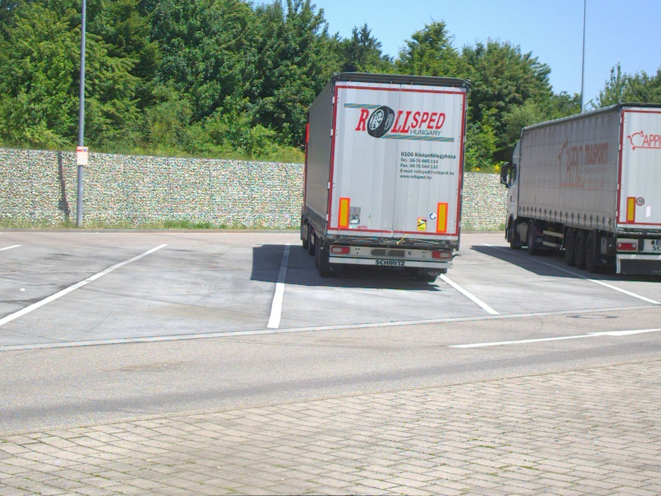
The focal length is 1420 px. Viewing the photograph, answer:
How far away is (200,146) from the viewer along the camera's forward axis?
55647 mm

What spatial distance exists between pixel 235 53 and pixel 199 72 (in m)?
2.13

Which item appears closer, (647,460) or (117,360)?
(647,460)

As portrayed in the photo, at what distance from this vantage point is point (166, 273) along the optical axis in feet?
92.5

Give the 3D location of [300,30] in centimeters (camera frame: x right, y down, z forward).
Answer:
(-132, -931, 6102)

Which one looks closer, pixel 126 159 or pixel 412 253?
pixel 412 253

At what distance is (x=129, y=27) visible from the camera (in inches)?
2162

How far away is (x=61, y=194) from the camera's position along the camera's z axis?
47.8 meters

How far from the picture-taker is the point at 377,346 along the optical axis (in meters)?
16.6

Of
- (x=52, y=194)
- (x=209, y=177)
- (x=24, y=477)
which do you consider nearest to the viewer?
(x=24, y=477)

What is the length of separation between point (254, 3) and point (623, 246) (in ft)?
98.4

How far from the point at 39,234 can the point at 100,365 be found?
2846 cm

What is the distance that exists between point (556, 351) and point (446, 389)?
16.7 feet

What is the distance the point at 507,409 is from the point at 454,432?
1157 millimetres

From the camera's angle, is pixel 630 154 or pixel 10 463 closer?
pixel 10 463

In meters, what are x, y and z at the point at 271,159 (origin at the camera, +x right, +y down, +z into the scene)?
(-2.29, -3.40, 55.08)

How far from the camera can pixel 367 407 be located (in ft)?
33.5

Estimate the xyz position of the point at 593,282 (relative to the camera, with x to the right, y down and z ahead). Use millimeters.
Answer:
(5751, 752, 31008)

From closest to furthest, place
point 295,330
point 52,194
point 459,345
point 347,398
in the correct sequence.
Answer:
point 347,398 < point 459,345 < point 295,330 < point 52,194

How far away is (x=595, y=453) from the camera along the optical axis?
862 centimetres

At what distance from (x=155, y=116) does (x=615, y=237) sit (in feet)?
81.6

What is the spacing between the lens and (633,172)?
3207cm

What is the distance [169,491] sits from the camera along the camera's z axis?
7.11m
